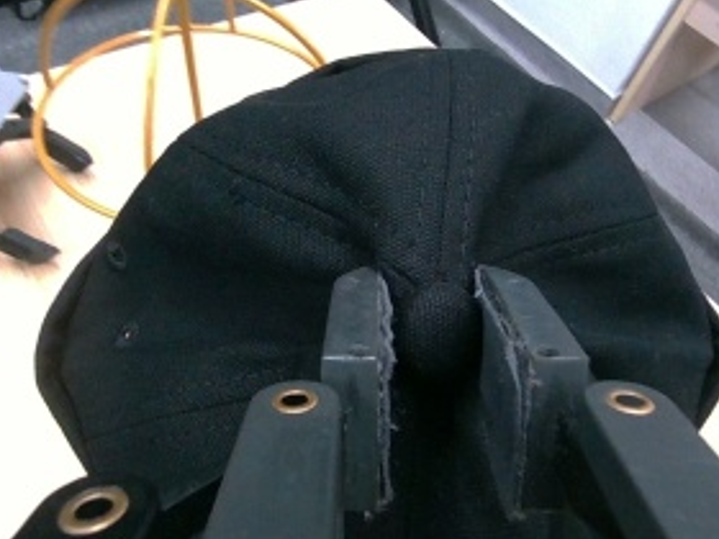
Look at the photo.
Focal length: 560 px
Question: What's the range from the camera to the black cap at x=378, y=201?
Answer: 0.114 meters.

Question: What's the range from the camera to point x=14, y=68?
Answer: 1.404 meters.

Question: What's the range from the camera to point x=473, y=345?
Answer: 0.102 meters.

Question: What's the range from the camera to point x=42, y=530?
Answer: 0.055 meters.

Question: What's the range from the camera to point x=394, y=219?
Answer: 0.112 meters.

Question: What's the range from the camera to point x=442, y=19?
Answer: 1.742 meters.

